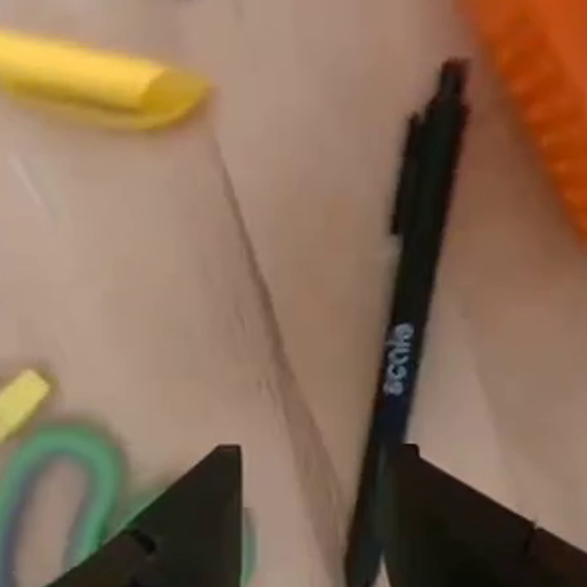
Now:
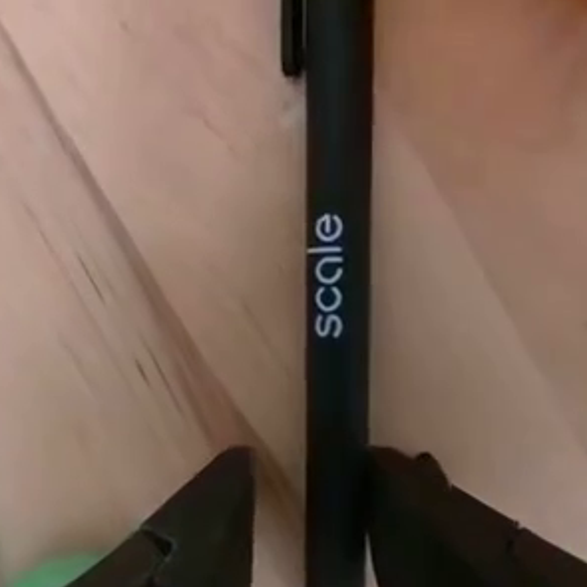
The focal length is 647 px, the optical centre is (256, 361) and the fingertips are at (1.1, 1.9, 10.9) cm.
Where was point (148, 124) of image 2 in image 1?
[299, 240]
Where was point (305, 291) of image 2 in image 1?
[379, 362]
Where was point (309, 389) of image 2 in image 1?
[373, 421]
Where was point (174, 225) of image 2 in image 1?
[300, 304]
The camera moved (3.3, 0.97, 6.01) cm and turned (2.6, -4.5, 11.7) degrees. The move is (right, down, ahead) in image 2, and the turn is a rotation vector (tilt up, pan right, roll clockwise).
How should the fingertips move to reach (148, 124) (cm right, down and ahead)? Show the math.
In image 1: (299, 240)
Lens distortion: small
Corrected for the turn = (299, 240) rotated by (-2.6, 4.5, -11.7) degrees = (327, 258)
Parallax in x = 327 - 148 = 179 px
Pixels from centre = 327 - 256 = 71 px
Depth = (focal length · move right - pixels from centre · move ahead) / parallax = (647 · 3.3 - 71 · 6.01) / 179 = (2135.1 - 426.71) / 179 = 1708.39 / 179 = 9.5 cm
Right of the camera = (x - centre x) · depth / focal length = (148 - 256) · 9.5 / 647 = -1.6 cm
Down from the camera = (y - centre y) · depth / focal length = (124 - 361) · 9.5 / 647 = -3.5 cm
Offset = (right, down, depth) - fingertips = (-1.6, -3.5, 9.5) - (1.1, 1.9, 10.9) = (-2.7, -5.4, -1.4) cm
If I closed now, would that point be between the fingertips? no
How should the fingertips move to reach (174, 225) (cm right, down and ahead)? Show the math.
In image 1: (300, 304)
Lens distortion: small
Corrected for the turn = (300, 304) rotated by (-2.6, 4.5, -11.7) degrees = (341, 320)
Parallax in x = 341 - 174 = 167 px
Pixels from centre = 341 - 256 = 85 px
Depth = (focal length · move right - pixels from centre · move ahead) / parallax = (647 · 3.3 - 85 · 6.01) / 167 = (2135.1 - 510.85) / 167 = 1624.25 / 167 = 9.7 cm
Right of the camera = (x - centre x) · depth / focal length = (174 - 256) · 9.7 / 647 = -1.2 cm
Down from the camera = (y - centre y) · depth / focal length = (225 - 361) · 9.7 / 647 = -2.0 cm
Offset = (right, down, depth) - fingertips = (-1.2, -2.0, 9.7) - (1.1, 1.9, 10.9) = (-2.3, -3.9, -1.2) cm
If I closed now, would that point be between the fingertips? no
